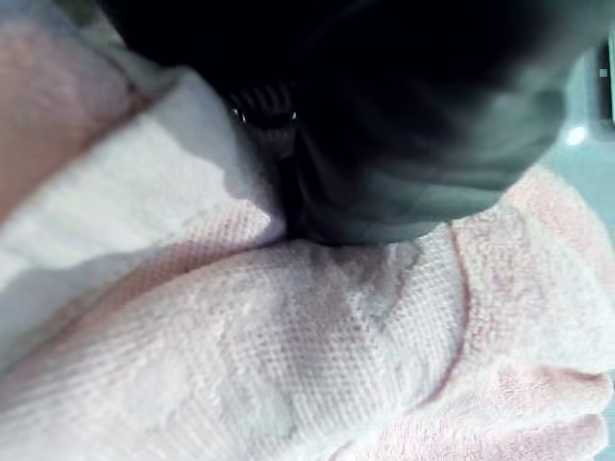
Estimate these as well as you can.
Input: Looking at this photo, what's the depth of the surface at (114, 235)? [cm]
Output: ~7.2 cm
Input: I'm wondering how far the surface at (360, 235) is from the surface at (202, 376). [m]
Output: ~0.051 m
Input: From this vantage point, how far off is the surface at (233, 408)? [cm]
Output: ~7.0 cm
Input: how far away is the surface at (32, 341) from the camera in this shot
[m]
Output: ~0.074 m
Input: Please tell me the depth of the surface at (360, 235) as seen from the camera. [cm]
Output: ~6.6 cm
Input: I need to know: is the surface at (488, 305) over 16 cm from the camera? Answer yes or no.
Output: No
